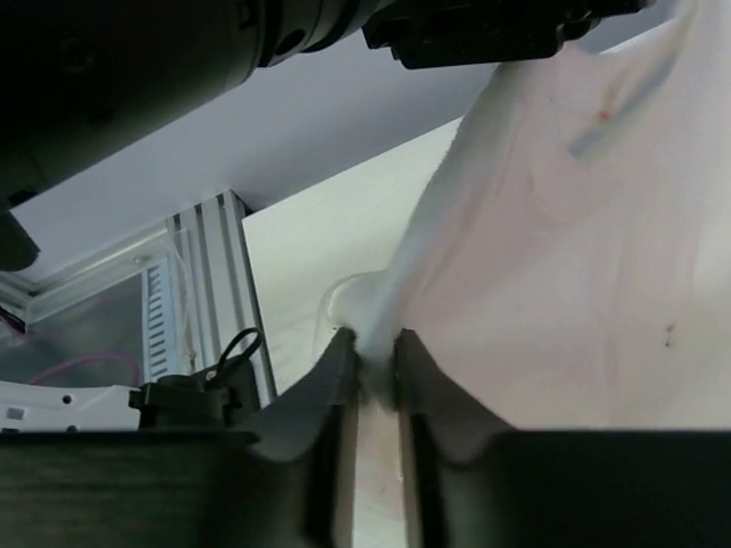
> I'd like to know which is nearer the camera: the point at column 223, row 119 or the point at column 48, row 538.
The point at column 48, row 538.
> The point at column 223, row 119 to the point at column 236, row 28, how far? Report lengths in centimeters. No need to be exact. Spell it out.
Fifty centimetres.
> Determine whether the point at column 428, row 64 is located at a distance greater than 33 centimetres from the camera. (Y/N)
N.
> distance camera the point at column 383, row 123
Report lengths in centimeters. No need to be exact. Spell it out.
Fifty-nine centimetres.
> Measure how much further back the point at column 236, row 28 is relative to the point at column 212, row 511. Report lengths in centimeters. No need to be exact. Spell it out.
Three centimetres.
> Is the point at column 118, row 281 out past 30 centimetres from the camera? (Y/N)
Y.
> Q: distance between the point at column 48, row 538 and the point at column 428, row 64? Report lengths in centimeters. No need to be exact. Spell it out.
Thirteen centimetres.
